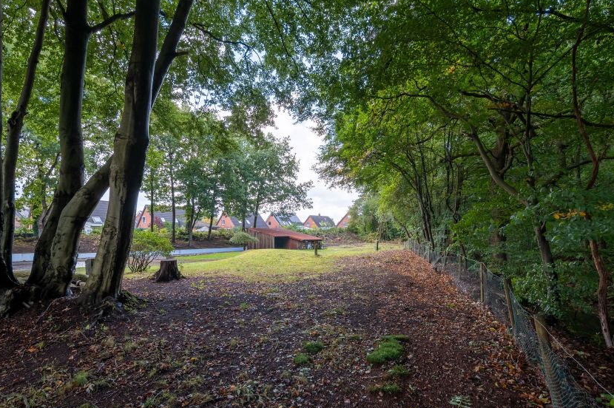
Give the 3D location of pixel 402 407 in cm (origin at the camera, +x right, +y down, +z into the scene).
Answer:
(95, 208, 262)

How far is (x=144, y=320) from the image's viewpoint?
4.13 metres

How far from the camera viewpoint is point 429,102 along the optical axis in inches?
249

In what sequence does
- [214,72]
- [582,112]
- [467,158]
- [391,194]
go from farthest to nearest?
[391,194] > [467,158] > [214,72] > [582,112]

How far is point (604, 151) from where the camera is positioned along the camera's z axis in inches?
182

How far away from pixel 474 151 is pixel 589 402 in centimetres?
785

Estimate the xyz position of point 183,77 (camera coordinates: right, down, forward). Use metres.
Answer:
(-3.58, -3.58, 7.39)

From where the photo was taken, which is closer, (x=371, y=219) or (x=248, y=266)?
(x=248, y=266)

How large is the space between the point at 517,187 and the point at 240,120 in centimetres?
709

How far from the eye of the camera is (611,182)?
567 cm

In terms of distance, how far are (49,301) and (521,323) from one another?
726 cm

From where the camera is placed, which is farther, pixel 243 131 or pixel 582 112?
pixel 243 131

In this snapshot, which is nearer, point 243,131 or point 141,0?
point 141,0

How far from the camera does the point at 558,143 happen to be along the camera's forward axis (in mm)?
6781

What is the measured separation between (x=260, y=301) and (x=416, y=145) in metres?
8.68

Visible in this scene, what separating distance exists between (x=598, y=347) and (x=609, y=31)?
4943 millimetres

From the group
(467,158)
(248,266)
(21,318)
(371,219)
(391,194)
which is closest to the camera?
(21,318)

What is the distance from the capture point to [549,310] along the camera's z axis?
478cm

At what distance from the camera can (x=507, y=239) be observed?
294 inches

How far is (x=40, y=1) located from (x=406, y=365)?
361 inches

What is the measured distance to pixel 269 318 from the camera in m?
4.90

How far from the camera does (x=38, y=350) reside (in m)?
2.97

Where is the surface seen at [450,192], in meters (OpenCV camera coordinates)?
(5.60, -0.41, 10.75)
